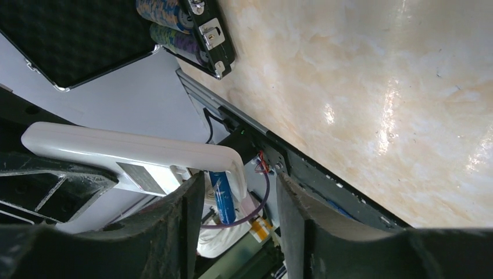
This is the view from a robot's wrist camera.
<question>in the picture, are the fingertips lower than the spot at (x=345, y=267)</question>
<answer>no</answer>
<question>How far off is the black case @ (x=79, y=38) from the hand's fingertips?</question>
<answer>0.44 metres</answer>
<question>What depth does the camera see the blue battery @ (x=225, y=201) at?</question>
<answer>0.14 metres</answer>
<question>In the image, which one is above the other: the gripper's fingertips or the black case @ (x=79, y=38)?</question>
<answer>the black case @ (x=79, y=38)</answer>
